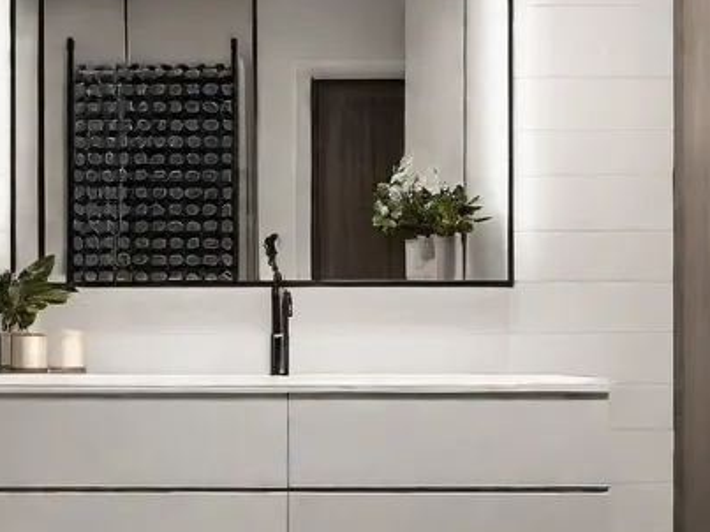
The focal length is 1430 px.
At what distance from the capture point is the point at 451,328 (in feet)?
11.6

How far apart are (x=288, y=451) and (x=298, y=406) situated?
0.10m

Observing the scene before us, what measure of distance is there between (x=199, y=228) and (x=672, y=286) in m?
1.16

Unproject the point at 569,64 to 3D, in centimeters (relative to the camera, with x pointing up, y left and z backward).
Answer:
(49, -51, -360)

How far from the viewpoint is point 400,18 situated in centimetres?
351

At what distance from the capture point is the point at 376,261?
3.49 meters

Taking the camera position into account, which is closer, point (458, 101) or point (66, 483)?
point (66, 483)

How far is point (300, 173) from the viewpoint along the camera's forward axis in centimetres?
346

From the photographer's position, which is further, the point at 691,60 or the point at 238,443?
the point at 691,60

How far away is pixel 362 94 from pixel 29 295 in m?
0.94

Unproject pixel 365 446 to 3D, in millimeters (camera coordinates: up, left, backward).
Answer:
(-372, -20, -2969)

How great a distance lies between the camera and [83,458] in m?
2.89

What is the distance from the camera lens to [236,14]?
346cm

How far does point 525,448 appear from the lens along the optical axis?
119 inches

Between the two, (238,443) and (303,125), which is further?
(303,125)

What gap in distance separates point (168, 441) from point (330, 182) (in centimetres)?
85

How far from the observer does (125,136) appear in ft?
11.2

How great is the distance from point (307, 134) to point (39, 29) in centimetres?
69

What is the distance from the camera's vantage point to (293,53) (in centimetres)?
348

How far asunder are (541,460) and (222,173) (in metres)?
1.03

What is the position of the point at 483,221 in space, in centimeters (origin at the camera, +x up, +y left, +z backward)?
(11, -30, -353)
